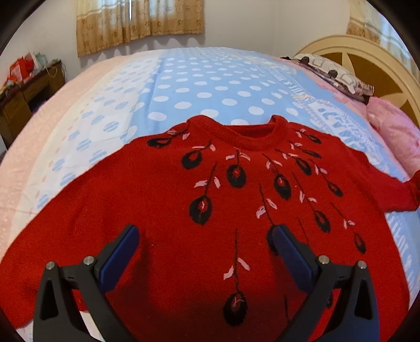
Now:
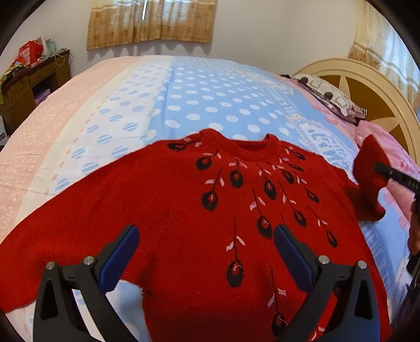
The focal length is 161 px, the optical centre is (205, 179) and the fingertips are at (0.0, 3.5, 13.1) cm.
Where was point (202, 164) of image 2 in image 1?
[190, 160]
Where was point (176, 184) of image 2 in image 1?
[156, 191]
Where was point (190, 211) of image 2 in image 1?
[176, 226]
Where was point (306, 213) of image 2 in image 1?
[330, 213]
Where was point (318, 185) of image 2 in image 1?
[340, 173]
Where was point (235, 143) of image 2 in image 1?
[233, 129]
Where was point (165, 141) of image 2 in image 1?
[146, 137]
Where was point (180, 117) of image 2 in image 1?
[167, 107]
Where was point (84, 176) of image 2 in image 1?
[61, 190]
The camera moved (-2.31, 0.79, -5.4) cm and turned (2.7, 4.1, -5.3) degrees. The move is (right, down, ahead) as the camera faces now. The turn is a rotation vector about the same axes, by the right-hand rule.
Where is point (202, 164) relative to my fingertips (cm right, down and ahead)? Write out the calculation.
Match in image 1: (190, 160)
Lens distortion: small
Corrected for the turn = (190, 160) rotated by (-2.7, -4.1, 5.3) degrees = (180, 166)
Disparity in x = 180 - 202 = -22 px
Pixels from centre = 180 - 205 = -25 px
Depth = (focal length * move right - pixels from centre * move ahead) / disparity = (161 * (-2.31) - (-25) * (-5.4)) / (-22) = (-371.91 - 135) / (-22) = -506.91 / (-22) = 23.0 cm
Right of the camera = (x - centre x) * depth / focal length = (202 - 205) * 23.0 / 161 = -0.4 cm
Down from the camera = (y - centre y) * depth / focal length = (164 - 179) * 23.0 / 161 = -2.1 cm
Offset = (right, down, depth) - fingertips = (-0.4, -2.1, 23.0) - (0.0, 3.5, 13.1) = (-0.4, -5.6, 9.9) cm
If I closed now, would that point be between the fingertips? no
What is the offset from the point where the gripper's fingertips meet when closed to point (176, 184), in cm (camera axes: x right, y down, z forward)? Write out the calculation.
Match in image 1: (156, 191)
Lens distortion: small
Corrected for the turn = (156, 191) rotated by (-2.7, -4.1, 5.3) degrees = (142, 194)
Disparity in x = 142 - 176 = -34 px
Pixels from centre = 142 - 205 = -63 px
Depth = (focal length * move right - pixels from centre * move ahead) / disparity = (161 * (-2.31) - (-63) * (-5.4)) / (-34) = (-371.91 - 340.2) / (-34) = -712.11 / (-34) = 20.9 cm
Right of the camera = (x - centre x) * depth / focal length = (176 - 205) * 20.9 / 161 = -3.8 cm
Down from the camera = (y - centre y) * depth / focal length = (184 - 179) * 20.9 / 161 = 0.6 cm
Offset = (right, down, depth) - fingertips = (-3.8, 0.6, 20.9) - (0.0, 3.5, 13.1) = (-3.8, -2.9, 7.8) cm
If I closed now, would that point be between the fingertips? no
